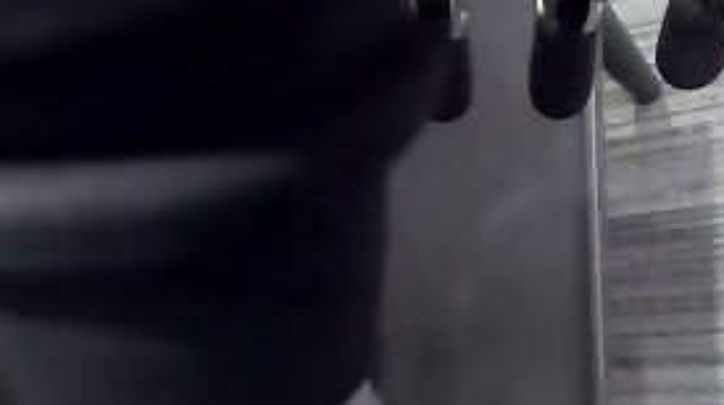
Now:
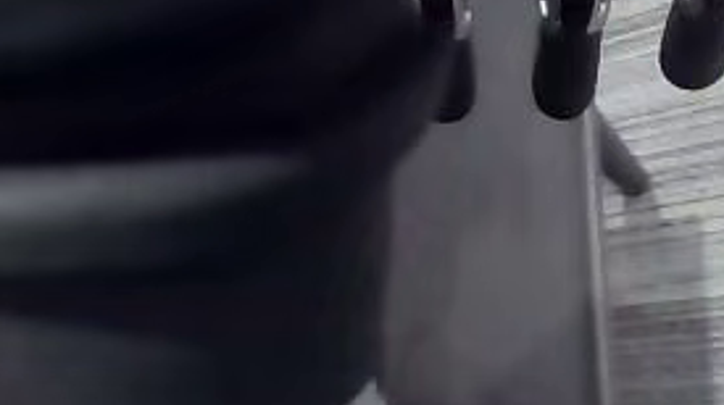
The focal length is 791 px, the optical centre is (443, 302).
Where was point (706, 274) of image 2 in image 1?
[714, 182]
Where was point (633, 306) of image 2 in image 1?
[639, 215]
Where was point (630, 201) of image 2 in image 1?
[641, 109]
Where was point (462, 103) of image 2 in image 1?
on the gripper
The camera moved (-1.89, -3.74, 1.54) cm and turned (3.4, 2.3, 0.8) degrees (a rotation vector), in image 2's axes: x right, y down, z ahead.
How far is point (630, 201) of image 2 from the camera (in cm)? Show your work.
In image 1: (641, 109)
Lens distortion: small
With the camera's turn undone = (641, 109) rotated by (-3.4, -2.3, -0.8) degrees = (603, 157)
Shift in y = 157 - 201 = -44 px
Pixels from centre = 157 - 302 = -145 px
Depth = (focal length × move down - pixels from centre × move ahead) / shift = (791 × (-3.74) - (-145) × 1.54) / (-44) = (-2958.34 - (-223.3)) / (-44) = -2735.04 / (-44) = 62.2 cm
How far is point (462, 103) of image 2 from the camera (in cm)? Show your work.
In image 1: it moves with the camera, so can't triangulate
Estimated depth ≈ 18.7 cm
